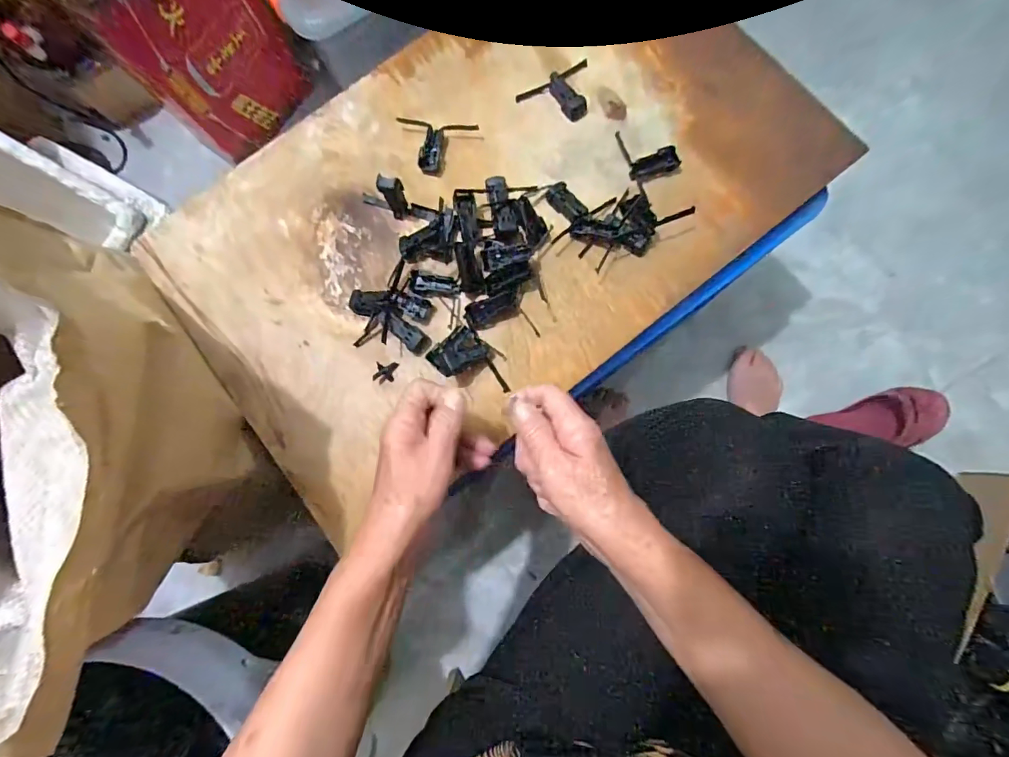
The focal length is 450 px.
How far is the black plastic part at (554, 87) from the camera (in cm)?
46.9
